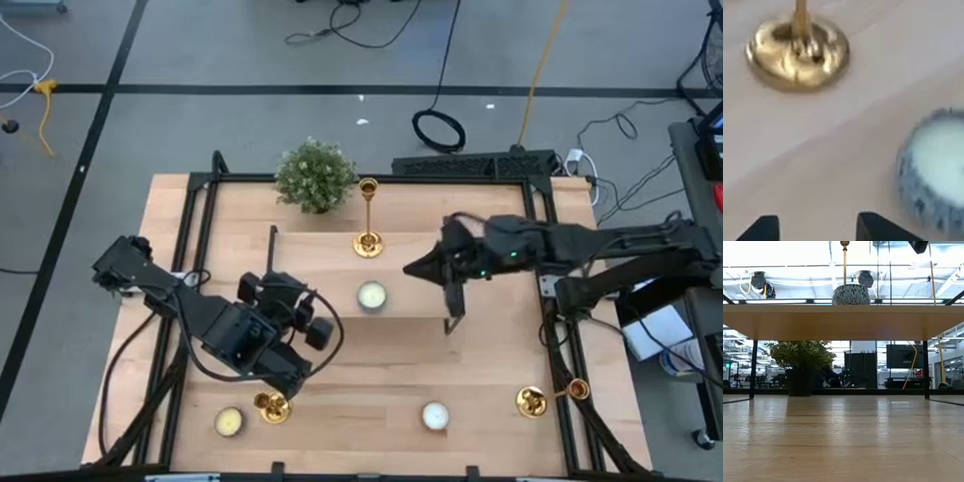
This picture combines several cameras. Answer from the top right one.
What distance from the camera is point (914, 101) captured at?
300mm

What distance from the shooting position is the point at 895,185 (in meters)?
0.26

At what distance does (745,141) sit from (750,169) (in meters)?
0.02

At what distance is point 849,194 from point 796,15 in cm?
11.2

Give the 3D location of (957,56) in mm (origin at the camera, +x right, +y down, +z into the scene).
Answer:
(71, -40, 326)

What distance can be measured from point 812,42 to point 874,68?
4.3 cm

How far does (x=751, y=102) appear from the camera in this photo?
0.940ft

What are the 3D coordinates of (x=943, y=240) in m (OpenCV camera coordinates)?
(0.049, 0.060, 0.245)

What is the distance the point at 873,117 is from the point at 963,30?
0.10 meters

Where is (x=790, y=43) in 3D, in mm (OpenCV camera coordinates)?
(-34, -48, 300)

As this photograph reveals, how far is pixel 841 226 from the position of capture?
24.4cm

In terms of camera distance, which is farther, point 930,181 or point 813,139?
point 813,139

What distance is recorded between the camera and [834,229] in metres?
0.24

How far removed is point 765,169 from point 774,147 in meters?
0.02

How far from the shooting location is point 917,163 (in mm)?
234

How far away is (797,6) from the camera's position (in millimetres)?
285

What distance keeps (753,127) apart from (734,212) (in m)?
0.06

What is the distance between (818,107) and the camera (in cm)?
29.1

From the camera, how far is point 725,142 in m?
0.27
